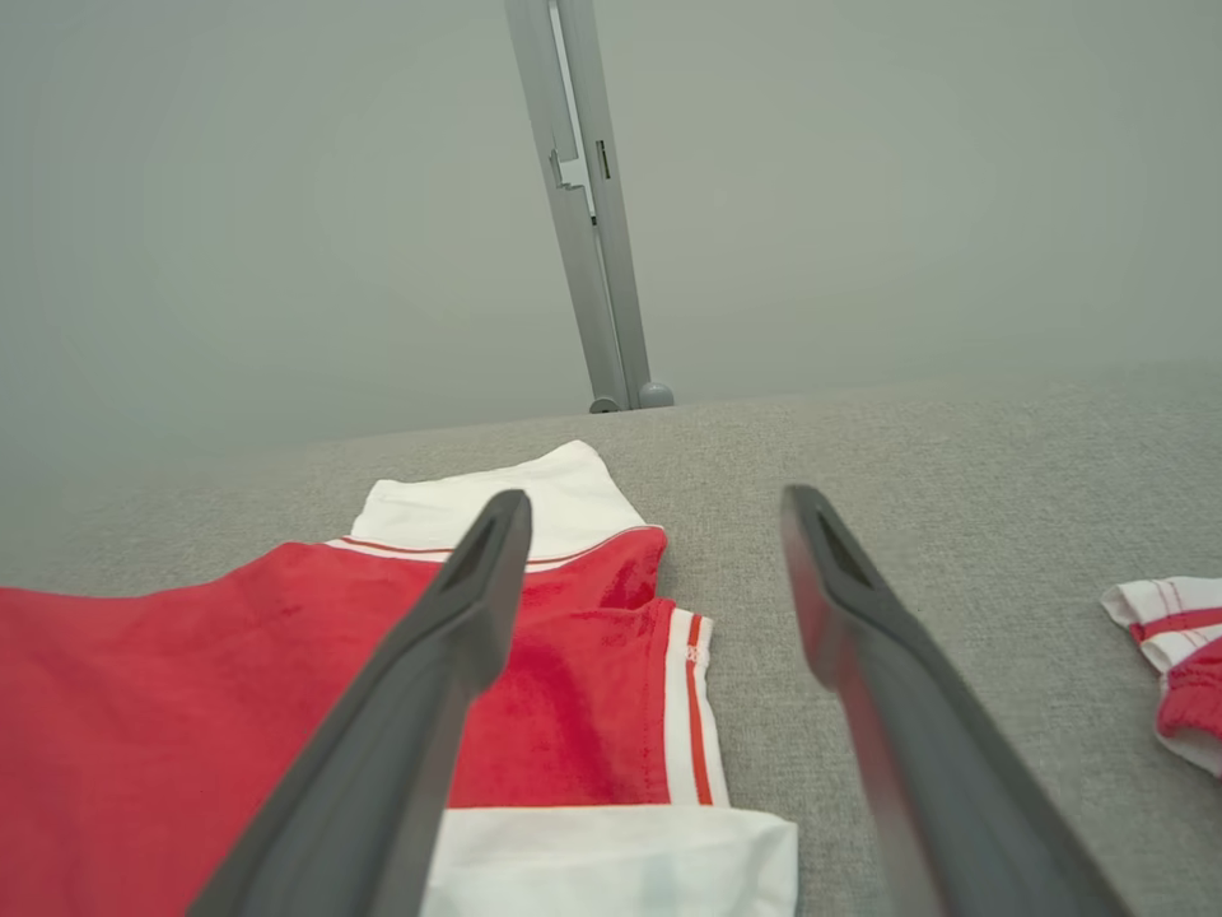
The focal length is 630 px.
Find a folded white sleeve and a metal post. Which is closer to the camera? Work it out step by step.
Folded white sleeve: pixel (609, 865), depth ~ 15.5 cm
Metal post: pixel (582, 205), depth ~ 63.8 cm
Depths: 15.5 < 63.8
Closer to the camera: folded white sleeve
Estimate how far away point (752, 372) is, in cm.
71.9
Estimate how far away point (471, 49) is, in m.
0.569
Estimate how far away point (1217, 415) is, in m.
0.314
